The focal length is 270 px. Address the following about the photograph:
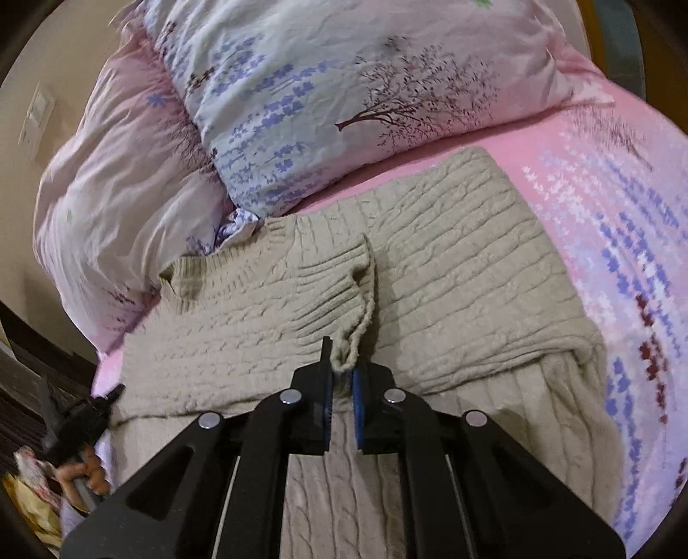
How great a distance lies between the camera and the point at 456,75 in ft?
0.462

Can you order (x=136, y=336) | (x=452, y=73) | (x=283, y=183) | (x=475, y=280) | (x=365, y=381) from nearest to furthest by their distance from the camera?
(x=365, y=381) < (x=475, y=280) < (x=452, y=73) < (x=283, y=183) < (x=136, y=336)

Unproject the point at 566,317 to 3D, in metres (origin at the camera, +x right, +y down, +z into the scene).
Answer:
(0.095, 0.015, 0.082)

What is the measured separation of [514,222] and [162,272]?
13.78 inches

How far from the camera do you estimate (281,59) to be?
0.146 m

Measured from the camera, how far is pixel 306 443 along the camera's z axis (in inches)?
2.61

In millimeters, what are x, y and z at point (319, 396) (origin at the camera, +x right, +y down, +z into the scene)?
(-8, 38, 83)

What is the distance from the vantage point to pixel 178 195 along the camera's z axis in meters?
0.244

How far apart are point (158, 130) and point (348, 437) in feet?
1.072

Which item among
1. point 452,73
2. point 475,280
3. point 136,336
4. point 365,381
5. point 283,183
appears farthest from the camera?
point 136,336

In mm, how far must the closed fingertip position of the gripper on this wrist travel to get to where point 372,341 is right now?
16

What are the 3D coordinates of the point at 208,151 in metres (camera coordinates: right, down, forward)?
(-0.140, -0.136, 0.225)

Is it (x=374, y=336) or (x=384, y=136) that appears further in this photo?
(x=384, y=136)

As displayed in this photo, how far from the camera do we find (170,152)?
0.219 metres

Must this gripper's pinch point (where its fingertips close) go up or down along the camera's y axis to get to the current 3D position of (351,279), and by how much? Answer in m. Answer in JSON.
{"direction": "up", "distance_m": 0.038}

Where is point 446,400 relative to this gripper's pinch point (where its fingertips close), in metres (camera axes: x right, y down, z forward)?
(0.044, 0.015, -0.029)

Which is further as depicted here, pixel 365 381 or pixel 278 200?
pixel 278 200

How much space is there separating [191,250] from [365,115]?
0.233m

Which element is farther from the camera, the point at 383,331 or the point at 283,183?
the point at 283,183

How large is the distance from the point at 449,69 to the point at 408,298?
0.174 m

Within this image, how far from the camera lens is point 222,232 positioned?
28.2 centimetres

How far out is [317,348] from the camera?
146mm

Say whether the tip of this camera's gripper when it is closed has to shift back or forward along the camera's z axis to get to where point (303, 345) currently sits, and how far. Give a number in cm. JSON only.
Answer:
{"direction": "forward", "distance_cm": 2.4}

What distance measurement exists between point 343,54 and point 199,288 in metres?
0.265

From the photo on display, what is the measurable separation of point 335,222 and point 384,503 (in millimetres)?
185

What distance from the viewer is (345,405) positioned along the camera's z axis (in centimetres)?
12.1

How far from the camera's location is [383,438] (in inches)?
2.66
